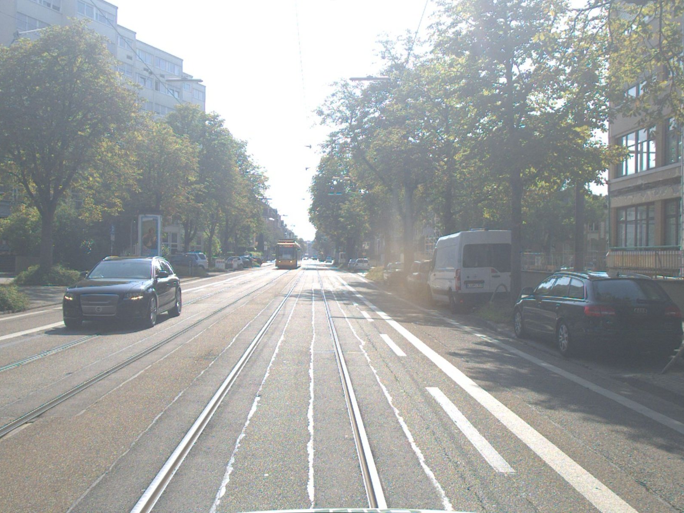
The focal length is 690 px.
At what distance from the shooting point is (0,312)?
1773 centimetres

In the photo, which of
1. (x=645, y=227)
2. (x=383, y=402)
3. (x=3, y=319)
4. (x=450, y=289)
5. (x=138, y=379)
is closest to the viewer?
(x=383, y=402)

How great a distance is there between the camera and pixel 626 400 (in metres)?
8.06

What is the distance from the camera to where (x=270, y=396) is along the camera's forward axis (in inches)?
294

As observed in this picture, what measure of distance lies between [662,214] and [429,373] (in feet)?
106

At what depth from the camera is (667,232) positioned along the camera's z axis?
1463 inches

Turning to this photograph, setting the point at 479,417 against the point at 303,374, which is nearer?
the point at 479,417

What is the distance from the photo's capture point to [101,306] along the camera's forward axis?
14418 millimetres

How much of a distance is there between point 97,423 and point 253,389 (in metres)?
2.10

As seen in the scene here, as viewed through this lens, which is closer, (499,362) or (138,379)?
(138,379)

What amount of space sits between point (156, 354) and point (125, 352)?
0.53m

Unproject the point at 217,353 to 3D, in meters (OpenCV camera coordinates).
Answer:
(-1.92, 1.43, 10.63)

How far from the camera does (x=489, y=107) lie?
17.8 meters

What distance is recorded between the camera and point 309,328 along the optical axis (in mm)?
14710

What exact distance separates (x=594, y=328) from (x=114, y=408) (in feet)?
25.7

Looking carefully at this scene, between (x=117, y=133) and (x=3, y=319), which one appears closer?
(x=3, y=319)

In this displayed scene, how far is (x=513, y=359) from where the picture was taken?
1109cm

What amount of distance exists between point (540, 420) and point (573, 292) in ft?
20.0

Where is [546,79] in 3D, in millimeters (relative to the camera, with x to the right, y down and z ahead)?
(3381, -2784, 11456)

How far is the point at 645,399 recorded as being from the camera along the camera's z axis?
8337 millimetres

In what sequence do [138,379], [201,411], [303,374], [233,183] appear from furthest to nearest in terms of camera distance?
[233,183] > [303,374] > [138,379] > [201,411]

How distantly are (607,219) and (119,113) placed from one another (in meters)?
29.8

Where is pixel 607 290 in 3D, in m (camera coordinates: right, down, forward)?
(4.09, 0.50, 10.72)
